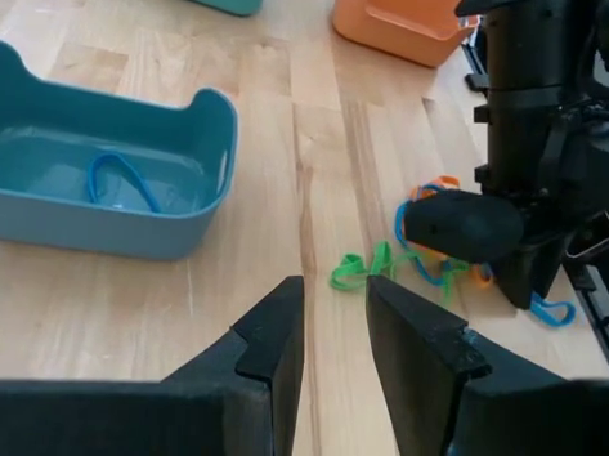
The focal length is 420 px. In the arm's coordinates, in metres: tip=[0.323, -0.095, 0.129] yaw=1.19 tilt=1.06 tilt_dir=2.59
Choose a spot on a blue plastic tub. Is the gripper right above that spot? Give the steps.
Blue plastic tub: pixel (0, 171)
Spot straight below the gripper: (238, 426)
Gap right in the image ~ -0.157 m
Gap up in the image ~ 0.127 m
Image right, in the arm's axes = (cos(yaw), sin(yaw)) = (cos(1.19), sin(1.19)) = (0.372, 0.928)
Image up, in the arm's axes = (-sin(yaw), cos(yaw)) = (-0.928, 0.372)
Move = gap right * image right + gap up * image up = -0.157 * (0.372, 0.928) + 0.127 * (-0.928, 0.372) = (-0.176, -0.098) m
New position = tip + move = (0.323, -0.095) + (-0.176, -0.098) = (0.147, -0.193) m
Length of the move = sqrt((-0.176)**2 + (-0.098)**2) = 0.201 m
Lined up (within 0.02 m)? 0.201 >= 0.02, so no
